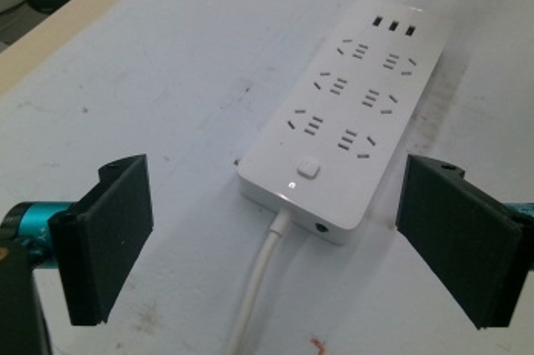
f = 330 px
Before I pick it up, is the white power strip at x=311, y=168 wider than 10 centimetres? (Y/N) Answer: N
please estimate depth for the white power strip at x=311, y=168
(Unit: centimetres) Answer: 21.6 centimetres
